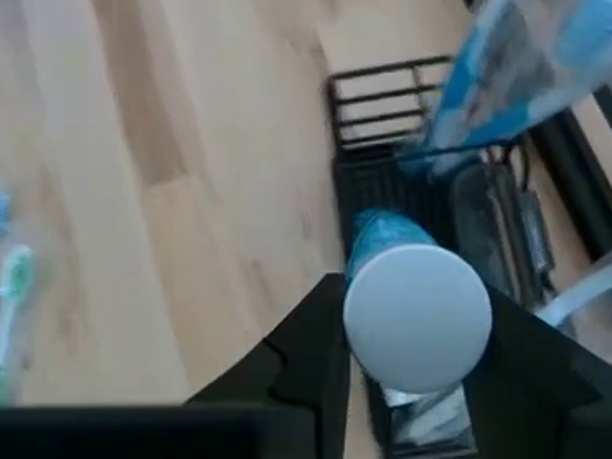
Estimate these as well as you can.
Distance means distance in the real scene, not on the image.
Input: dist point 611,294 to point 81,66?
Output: about 326 mm
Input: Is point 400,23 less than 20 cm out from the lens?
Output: no
